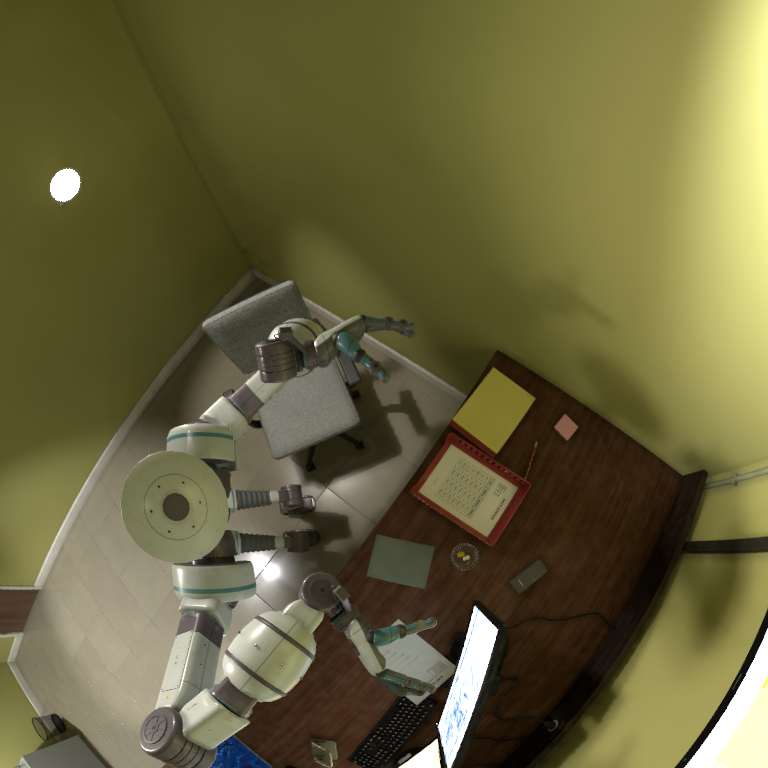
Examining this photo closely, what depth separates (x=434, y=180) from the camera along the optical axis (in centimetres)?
87.4

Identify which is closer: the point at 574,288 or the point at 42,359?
the point at 574,288

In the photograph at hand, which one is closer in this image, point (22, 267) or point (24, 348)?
point (22, 267)

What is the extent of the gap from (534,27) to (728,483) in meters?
1.495

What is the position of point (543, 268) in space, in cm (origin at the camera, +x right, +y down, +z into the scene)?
(45.1, -32.6, 89.5)

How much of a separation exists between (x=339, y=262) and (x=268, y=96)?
87.1 cm

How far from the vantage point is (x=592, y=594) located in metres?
0.996

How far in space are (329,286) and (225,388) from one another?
3.362ft

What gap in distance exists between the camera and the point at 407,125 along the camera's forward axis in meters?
0.751

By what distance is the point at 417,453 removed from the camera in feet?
6.596

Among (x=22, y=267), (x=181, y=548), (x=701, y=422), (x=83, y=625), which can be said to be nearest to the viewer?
(x=181, y=548)

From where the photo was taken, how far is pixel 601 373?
106.8 cm

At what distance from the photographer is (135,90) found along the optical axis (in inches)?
39.07

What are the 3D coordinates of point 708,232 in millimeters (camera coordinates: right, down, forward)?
(663, -309, 458)

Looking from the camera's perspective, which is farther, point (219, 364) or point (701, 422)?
point (219, 364)

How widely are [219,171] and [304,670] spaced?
2.091 m

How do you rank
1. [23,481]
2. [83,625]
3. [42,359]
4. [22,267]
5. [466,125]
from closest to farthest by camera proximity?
[466,125] < [22,267] < [42,359] < [23,481] < [83,625]

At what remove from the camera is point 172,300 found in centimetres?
204.6

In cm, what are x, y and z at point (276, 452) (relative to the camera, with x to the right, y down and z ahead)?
(-51.0, 32.5, 160.8)

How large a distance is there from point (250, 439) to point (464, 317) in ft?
4.981

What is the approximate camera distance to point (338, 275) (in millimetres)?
1766

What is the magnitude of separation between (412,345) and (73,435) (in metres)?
2.353

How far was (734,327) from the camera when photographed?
0.548 m
